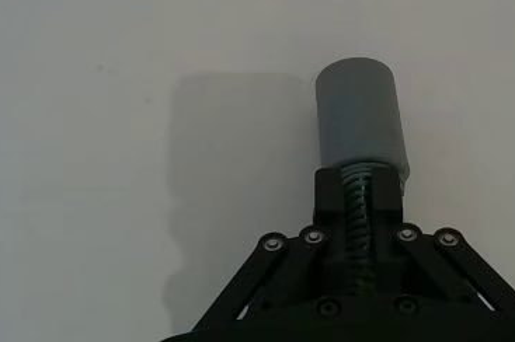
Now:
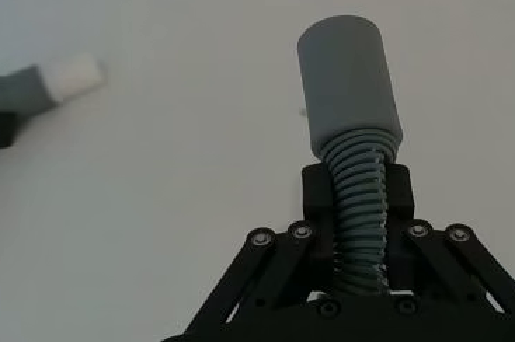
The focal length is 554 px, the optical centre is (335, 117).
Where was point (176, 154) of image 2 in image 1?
[57, 41]
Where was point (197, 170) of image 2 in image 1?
[88, 57]
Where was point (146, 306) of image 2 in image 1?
[47, 229]
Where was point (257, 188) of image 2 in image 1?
[170, 72]
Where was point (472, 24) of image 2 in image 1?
out of view
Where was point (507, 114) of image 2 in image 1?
out of view
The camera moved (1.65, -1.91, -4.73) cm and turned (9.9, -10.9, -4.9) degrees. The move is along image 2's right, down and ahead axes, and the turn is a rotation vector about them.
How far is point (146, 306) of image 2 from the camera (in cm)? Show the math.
Match in image 1: (47, 229)
Lens distortion: small
Corrected for the turn = (47, 229) rotated by (-9.9, 10.9, 4.9) degrees = (149, 300)
Parallax in y = 300 - 306 = -6 px, too small to triangulate
Depth ≈ 25.2 cm
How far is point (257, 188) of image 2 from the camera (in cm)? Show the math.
Match in image 1: (170, 72)
Lens distortion: small
Corrected for the turn = (170, 72) rotated by (-9.9, 10.9, 4.9) degrees = (280, 159)
Parallax in y = 159 - 188 = -29 px
Pixels from centre = 159 - 117 = 42 px
Depth = (focal length · move down - pixels from centre · move ahead) / parallax = (554 · (-1.91) - 42 · (-4.73)) / (-29) = (-1058.14 - (-198.66)) / (-29) = -859.48 / (-29) = 29.6 cm
